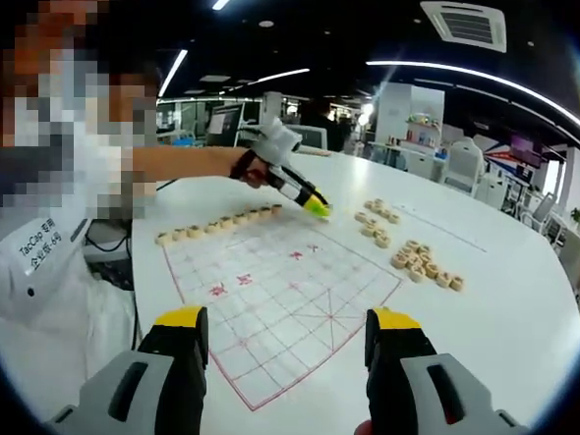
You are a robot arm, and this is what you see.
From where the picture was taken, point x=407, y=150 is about 2903 millimetres away.
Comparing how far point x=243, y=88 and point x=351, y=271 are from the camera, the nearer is point x=351, y=271.
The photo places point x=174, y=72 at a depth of 3489 millimetres.
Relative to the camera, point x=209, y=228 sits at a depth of 337 millimetres.
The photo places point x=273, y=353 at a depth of 162 millimetres.
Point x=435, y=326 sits 177 millimetres from the camera.
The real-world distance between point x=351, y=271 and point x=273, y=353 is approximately 160 millimetres.
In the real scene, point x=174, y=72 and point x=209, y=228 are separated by 5414 millimetres, point to point.
